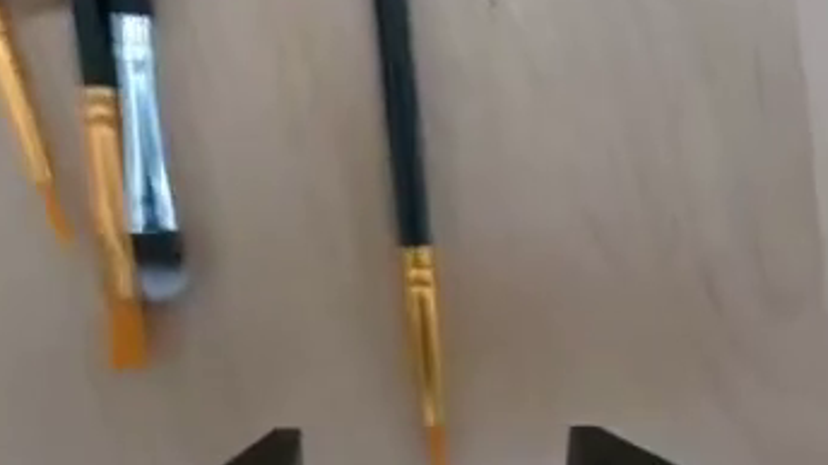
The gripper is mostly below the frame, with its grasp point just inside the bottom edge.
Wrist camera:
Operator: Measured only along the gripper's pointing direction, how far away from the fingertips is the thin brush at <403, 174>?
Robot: 21mm
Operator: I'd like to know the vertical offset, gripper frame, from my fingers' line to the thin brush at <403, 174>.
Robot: 36mm up
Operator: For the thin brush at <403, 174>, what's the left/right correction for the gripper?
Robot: 4mm to the left
